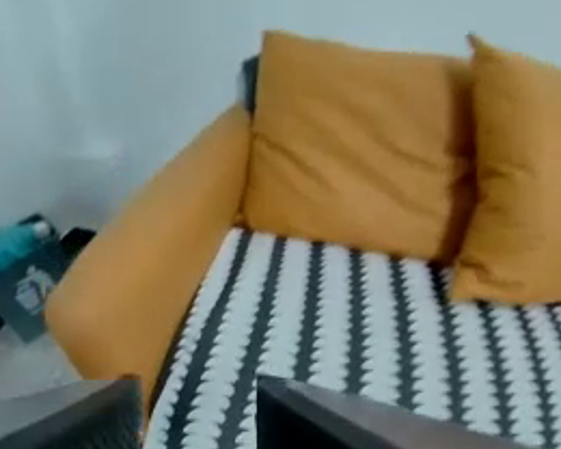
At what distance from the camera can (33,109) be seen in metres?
0.697

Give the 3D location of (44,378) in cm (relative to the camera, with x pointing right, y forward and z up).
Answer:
(-52.9, 59.6, -37.7)

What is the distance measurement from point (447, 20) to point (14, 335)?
1.266 meters

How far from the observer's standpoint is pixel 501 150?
494 mm

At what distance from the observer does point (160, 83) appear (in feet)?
2.551

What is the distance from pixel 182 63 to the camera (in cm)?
74.1

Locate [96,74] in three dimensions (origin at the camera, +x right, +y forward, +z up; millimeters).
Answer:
(-520, 784, 440)

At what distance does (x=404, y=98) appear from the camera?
594mm

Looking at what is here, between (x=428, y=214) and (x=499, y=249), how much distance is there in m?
0.151

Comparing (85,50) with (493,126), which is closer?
(493,126)

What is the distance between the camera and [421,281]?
1.931ft

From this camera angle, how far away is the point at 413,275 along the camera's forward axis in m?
0.601

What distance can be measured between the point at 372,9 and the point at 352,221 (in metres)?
0.443

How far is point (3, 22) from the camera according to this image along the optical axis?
20.64 inches

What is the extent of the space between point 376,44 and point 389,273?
1.560ft

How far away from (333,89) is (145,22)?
507 mm

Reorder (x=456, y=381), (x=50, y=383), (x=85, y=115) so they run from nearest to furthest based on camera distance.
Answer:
(x=456, y=381), (x=50, y=383), (x=85, y=115)

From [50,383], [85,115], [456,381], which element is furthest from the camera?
[85,115]

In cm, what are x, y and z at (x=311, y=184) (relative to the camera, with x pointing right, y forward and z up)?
(6.2, 64.5, 7.8)

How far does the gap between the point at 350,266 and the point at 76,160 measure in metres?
0.865

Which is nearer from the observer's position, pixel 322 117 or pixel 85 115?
pixel 322 117

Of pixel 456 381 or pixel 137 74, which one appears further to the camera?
pixel 137 74

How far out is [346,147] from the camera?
62.8cm
